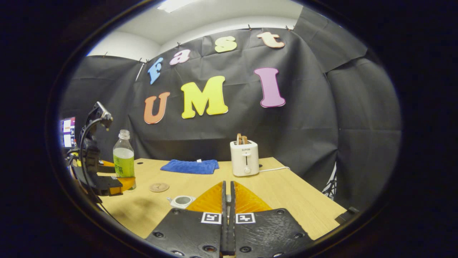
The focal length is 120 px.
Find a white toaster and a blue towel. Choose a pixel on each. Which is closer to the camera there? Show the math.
White toaster: at (244, 151), depth ≈ 50.8 cm
Blue towel: at (204, 167), depth ≈ 66.2 cm
Comparison: 50.8 < 66.2
Answer: white toaster
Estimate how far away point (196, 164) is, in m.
0.721
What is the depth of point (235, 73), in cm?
72.0
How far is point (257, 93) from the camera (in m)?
0.681
